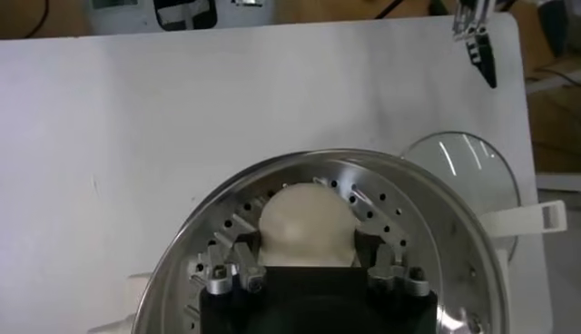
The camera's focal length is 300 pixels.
* **the spot at (495, 266) camera distance:** 0.260 metres
* **steamer in view:** yes
* **sensor-to-spot at (371, 103) distance:** 0.479 metres
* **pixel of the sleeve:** not in view
